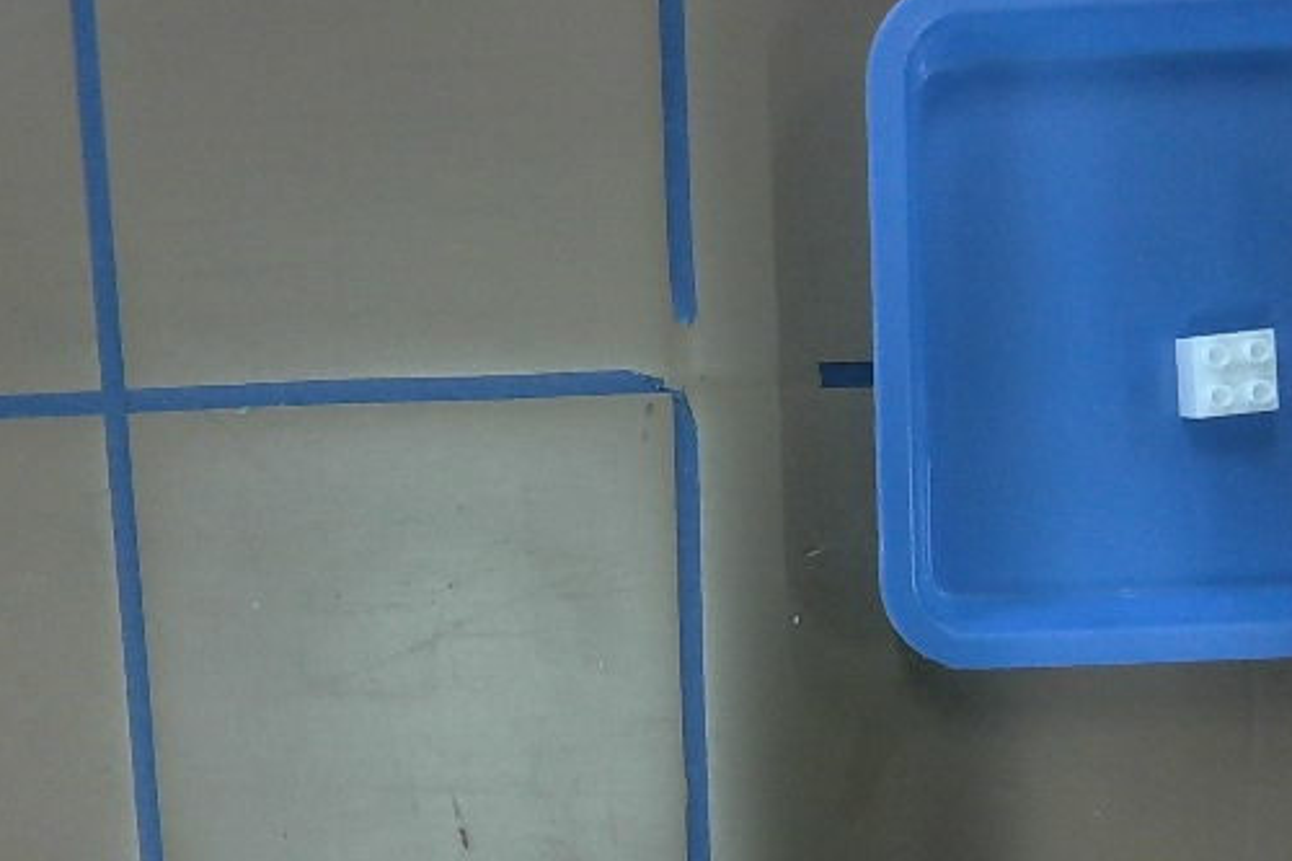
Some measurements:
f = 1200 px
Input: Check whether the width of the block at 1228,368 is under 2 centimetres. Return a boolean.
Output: false
